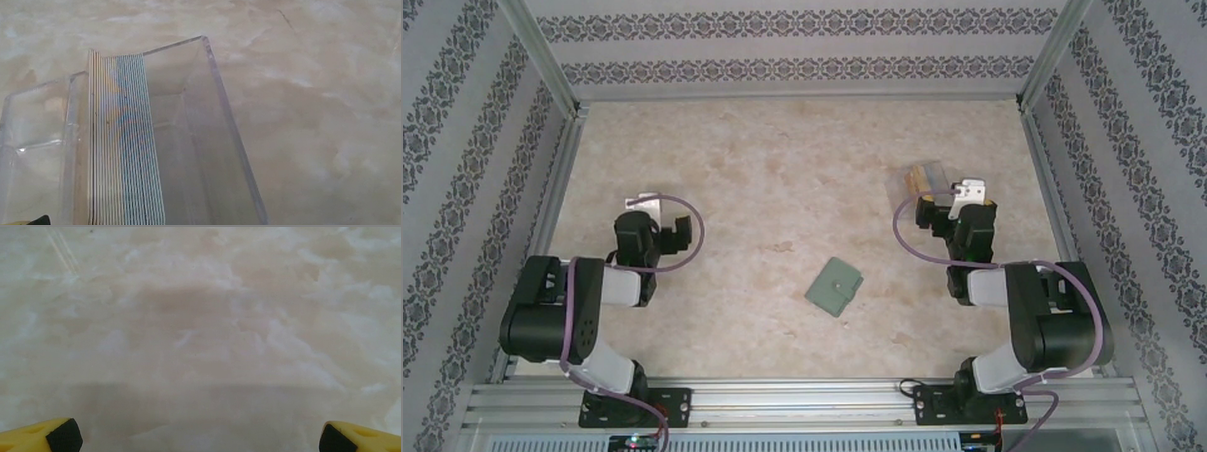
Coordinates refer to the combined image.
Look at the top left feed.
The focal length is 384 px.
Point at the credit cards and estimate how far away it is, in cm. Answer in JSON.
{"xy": [121, 150], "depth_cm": 13.5}
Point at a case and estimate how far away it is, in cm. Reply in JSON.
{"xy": [213, 150], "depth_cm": 21.8}
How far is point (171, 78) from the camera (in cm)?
23.2
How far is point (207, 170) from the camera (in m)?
0.209
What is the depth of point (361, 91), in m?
0.253
